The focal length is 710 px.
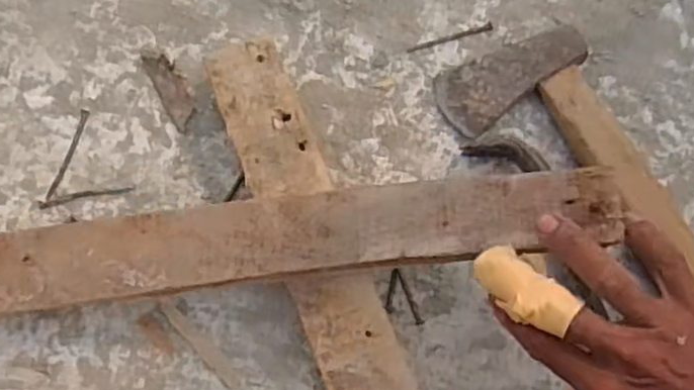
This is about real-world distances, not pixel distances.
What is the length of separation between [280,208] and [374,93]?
148 mm

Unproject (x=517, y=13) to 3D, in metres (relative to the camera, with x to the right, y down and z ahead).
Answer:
(0.139, -0.148, 0.579)

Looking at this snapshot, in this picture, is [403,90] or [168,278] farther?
[403,90]

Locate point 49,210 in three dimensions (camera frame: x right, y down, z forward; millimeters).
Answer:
(-224, 12, 532)

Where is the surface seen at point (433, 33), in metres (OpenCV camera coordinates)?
(0.070, -0.130, 0.572)

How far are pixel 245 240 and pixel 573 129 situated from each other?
0.256 m

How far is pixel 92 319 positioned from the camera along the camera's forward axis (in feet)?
1.671

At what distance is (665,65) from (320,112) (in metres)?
0.275

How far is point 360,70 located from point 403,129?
6.0 centimetres

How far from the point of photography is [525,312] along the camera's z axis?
15.43 inches

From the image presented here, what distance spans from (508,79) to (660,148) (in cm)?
13.0

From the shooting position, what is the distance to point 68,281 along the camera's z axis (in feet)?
1.542

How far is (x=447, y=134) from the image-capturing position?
54.9 centimetres

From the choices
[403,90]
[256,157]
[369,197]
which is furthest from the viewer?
[403,90]

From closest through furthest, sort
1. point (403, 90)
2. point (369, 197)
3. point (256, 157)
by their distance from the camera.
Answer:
point (369, 197)
point (256, 157)
point (403, 90)

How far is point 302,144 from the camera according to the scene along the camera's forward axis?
0.508m

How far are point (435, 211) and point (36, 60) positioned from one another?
34.2cm

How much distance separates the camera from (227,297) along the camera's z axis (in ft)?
1.691

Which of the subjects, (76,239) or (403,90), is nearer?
(76,239)

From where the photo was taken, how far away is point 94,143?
545 millimetres

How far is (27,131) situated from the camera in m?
0.546

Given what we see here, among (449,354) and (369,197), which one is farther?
(449,354)

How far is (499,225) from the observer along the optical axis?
437 mm
